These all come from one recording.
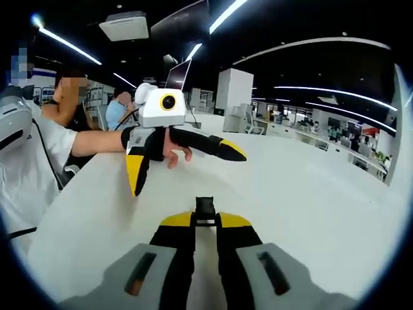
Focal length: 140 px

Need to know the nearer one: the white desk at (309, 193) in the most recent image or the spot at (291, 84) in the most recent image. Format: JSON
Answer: {"value": "white desk at (309, 193) in the most recent image"}
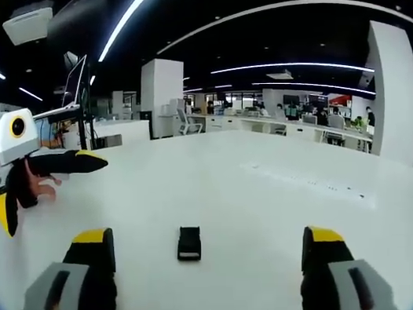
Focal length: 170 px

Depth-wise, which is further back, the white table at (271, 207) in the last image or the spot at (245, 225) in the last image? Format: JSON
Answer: {"value": "white table at (271, 207) in the last image"}
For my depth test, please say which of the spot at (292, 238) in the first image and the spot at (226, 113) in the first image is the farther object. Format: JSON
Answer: {"value": "spot at (226, 113) in the first image"}
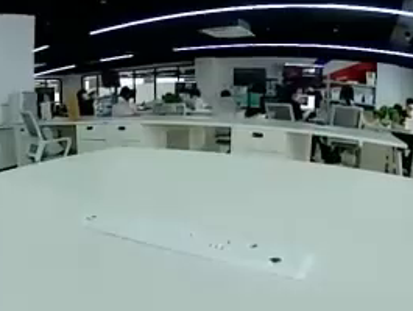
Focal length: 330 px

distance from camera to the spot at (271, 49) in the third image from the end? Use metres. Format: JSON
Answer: {"value_m": 2.32}
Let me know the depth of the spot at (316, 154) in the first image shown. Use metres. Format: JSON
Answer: {"value_m": 0.52}
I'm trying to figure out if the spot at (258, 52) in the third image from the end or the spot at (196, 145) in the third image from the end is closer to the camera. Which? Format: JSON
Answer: {"value": "spot at (196, 145) in the third image from the end"}
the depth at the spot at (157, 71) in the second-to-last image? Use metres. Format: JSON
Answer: {"value_m": 4.38}
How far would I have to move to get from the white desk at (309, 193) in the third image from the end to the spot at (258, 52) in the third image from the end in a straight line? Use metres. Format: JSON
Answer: {"value_m": 4.03}
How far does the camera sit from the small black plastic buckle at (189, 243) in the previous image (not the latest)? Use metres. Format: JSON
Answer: {"value_m": 0.13}
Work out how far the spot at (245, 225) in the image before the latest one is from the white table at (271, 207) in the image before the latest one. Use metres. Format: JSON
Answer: {"value_m": 0.05}
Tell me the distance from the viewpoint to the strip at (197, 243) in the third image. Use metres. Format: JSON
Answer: {"value_m": 0.32}
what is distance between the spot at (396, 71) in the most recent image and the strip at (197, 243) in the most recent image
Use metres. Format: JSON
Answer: {"value_m": 5.86}
